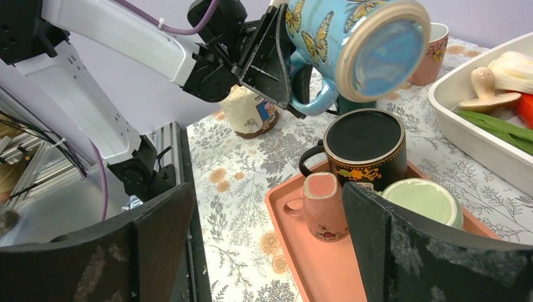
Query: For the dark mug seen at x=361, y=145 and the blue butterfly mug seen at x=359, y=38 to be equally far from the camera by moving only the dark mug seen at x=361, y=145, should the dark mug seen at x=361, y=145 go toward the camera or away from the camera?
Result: toward the camera
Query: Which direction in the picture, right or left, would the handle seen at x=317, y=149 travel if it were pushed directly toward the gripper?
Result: left
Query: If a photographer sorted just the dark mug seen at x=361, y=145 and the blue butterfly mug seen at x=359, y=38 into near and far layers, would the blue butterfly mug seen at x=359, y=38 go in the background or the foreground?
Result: the foreground
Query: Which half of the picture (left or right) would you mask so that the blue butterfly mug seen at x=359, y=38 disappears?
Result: right
